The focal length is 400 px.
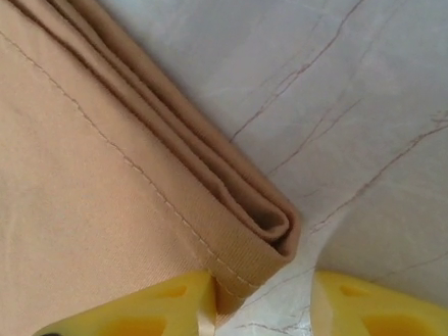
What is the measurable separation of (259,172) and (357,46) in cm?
3.4

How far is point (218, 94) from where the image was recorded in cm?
8.6

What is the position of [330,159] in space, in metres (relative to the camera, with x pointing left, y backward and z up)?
(-0.021, -0.080, 0.002)

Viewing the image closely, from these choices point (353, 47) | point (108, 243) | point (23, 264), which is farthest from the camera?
point (23, 264)

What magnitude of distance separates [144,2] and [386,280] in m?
0.079

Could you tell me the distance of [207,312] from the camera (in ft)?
0.278

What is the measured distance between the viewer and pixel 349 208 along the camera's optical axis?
3.21 inches

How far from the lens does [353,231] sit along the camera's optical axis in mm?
83

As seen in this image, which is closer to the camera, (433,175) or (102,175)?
(433,175)

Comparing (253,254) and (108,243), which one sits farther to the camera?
(108,243)

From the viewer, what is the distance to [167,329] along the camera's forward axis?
68 mm

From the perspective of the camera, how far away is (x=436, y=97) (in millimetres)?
66

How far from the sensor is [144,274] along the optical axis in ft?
0.360

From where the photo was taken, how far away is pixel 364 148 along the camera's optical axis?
7.5 cm

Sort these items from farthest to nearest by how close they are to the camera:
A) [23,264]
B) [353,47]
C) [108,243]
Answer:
[23,264], [108,243], [353,47]

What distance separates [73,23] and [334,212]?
0.072m

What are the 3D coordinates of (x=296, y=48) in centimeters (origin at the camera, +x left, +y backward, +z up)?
(-1.4, -7.4, 2.3)

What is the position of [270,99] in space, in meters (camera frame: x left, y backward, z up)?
(-0.009, -0.081, 0.014)

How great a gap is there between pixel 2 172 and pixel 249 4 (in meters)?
0.094

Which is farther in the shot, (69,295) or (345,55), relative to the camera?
(69,295)

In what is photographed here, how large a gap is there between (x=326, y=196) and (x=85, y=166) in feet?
0.208

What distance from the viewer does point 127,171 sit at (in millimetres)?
99
